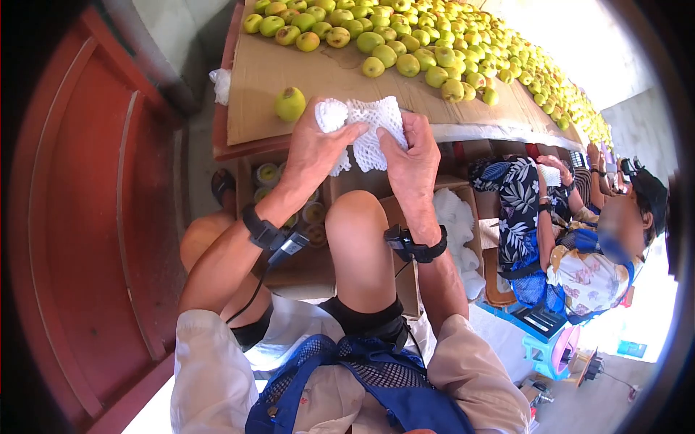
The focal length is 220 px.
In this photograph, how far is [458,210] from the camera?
2.185ft

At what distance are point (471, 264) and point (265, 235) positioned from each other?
2.138ft

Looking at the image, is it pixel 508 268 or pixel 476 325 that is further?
pixel 476 325

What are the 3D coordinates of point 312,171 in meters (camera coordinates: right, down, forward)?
(-0.040, -0.064, 0.262)

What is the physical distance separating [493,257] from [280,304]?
2.398 feet

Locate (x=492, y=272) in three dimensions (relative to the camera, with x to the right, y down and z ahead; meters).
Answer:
(0.548, 0.177, 0.682)

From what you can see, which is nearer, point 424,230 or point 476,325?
point 424,230

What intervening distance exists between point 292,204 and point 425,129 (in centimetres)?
19.8

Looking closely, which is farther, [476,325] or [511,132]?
[476,325]

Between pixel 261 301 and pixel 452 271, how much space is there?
1.162 feet

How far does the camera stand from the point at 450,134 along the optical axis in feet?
1.540

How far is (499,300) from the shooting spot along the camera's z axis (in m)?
0.648

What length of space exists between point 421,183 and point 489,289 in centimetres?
67.4

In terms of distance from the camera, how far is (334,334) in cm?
44.1

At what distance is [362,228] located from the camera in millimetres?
346

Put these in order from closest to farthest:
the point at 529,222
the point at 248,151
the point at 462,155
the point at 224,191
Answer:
the point at 248,151
the point at 529,222
the point at 224,191
the point at 462,155

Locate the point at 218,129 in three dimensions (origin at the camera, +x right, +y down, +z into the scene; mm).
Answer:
(-277, -207, 395)

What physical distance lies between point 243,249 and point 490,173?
71.3 cm

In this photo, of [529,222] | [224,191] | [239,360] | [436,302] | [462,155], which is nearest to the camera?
[239,360]

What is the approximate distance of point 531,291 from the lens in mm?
511

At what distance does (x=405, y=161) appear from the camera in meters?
0.270

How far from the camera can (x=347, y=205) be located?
357mm

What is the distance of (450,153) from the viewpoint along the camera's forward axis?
3.009 ft
